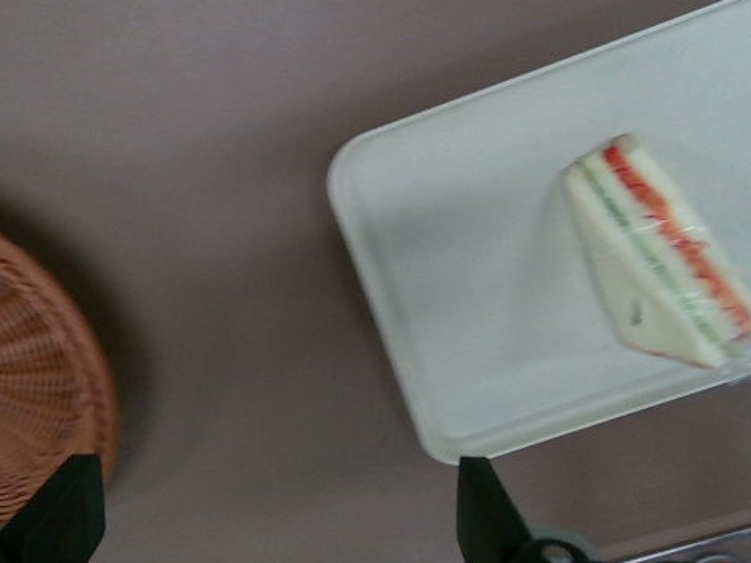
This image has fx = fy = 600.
<question>distance from camera to the sandwich, in centimeters?</question>
<answer>I'd estimate 34.6cm.</answer>
<question>Could you estimate how far the cream tray is from the camera, in centimeters?</question>
<answer>The camera is 40.8cm from the cream tray.</answer>
<question>How long do you think the sandwich is, in centimeters?</question>
<answer>It's about 14.7cm long.</answer>
